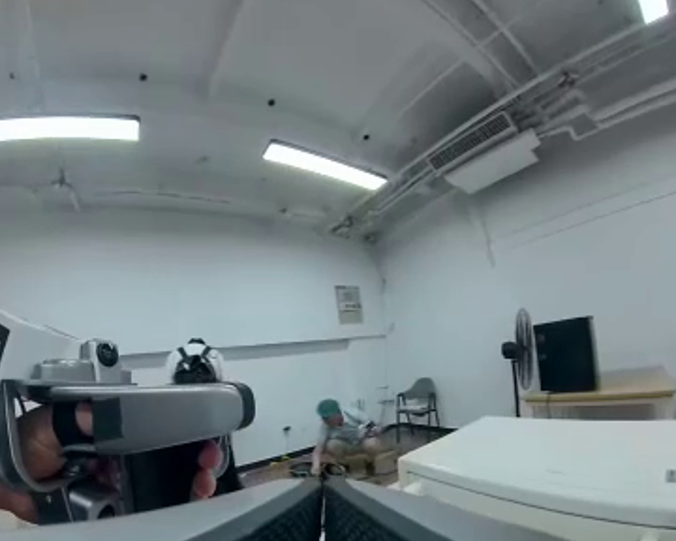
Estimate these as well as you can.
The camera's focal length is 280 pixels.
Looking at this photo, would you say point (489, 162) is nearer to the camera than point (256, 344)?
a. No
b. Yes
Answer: b
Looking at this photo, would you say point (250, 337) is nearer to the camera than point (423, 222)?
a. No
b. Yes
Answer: b
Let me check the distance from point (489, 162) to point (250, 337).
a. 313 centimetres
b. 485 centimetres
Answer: a
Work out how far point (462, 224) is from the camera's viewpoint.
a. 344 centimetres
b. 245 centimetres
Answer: a
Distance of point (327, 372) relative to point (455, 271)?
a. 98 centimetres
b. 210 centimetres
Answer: b
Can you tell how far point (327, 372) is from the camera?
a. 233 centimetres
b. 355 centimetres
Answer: b
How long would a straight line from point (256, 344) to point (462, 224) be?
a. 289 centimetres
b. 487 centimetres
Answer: a
